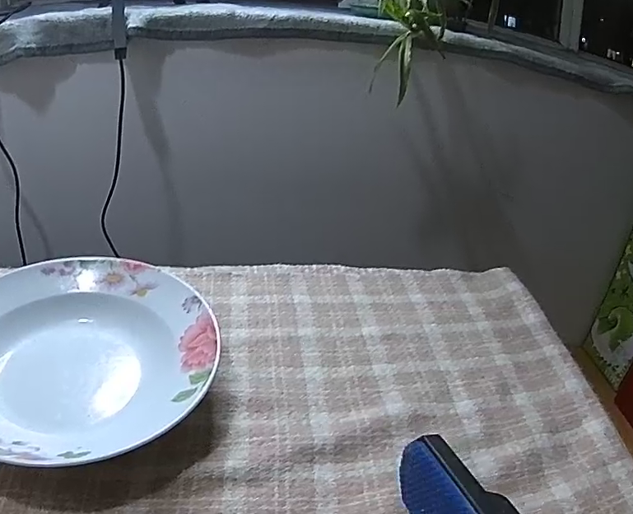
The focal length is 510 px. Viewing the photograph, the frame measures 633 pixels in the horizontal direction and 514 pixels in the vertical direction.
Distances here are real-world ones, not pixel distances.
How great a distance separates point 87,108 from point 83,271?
0.244m

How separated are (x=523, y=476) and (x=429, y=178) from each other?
0.404 meters

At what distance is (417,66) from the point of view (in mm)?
526

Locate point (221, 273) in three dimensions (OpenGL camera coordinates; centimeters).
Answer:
(-7.4, -1.2, -39.5)

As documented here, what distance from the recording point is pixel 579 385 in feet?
1.073

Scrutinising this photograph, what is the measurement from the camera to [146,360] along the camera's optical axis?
283mm

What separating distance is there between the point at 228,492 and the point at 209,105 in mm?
398

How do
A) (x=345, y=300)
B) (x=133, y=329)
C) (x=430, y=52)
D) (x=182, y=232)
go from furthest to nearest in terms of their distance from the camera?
(x=182, y=232), (x=430, y=52), (x=345, y=300), (x=133, y=329)

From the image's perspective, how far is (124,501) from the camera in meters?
0.210

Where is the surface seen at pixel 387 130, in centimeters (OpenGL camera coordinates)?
(8.4, 14.1, -55.9)

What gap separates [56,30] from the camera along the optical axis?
16.71 inches

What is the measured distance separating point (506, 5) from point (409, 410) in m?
1.388

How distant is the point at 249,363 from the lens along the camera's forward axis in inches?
12.25

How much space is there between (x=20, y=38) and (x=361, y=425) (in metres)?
0.467

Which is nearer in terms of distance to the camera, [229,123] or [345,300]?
[345,300]

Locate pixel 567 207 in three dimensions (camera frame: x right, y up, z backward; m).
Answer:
(0.361, 0.072, -0.657)

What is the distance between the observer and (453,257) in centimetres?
66.3

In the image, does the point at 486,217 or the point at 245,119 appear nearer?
the point at 245,119

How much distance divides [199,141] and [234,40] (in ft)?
0.381

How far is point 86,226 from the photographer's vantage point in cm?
54.7

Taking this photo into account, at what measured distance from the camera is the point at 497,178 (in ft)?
2.018

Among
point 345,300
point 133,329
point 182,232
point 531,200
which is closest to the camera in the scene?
point 133,329
